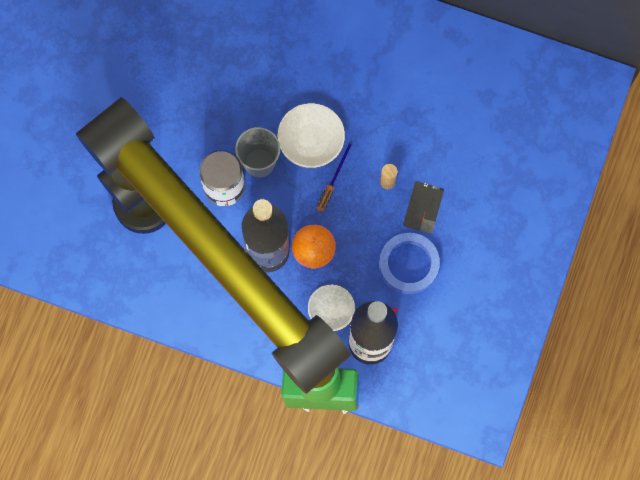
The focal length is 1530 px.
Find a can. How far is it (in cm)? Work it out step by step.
Location: (222, 177)
Opposite edges: (202, 182), (242, 174)
Size in pixels = sqrt((242 - 202)^2 + (182 - 174)^2) = 41 px
Real size: about 7.0 cm
Depth = focal length * real size / size in pixels = 1530 * 7.0 / 41 = 261.2 cm
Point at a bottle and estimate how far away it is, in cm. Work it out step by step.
Location: (266, 235)
Opposite edges: (243, 235), (287, 235)
Size in pixels = 287 - 243 = 44 px
Real size: about 7.2 cm
Depth = focal length * real size / size in pixels = 1530 * 7.2 / 44 = 250.4 cm
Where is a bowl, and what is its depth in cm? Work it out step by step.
Location: (311, 135)
Opposite edges: (288, 112), (333, 158)
Size in pixels = sqrt((333 - 288)^2 + (158 - 112)^2) = 64 px
Real size: about 11.4 cm
Depth = focal length * real size / size in pixels = 1530 * 11.4 / 64 = 272.5 cm
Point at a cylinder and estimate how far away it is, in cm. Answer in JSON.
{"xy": [388, 176], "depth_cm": 265.5}
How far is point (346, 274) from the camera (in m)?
2.69
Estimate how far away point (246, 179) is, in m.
2.72
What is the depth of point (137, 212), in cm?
263.8
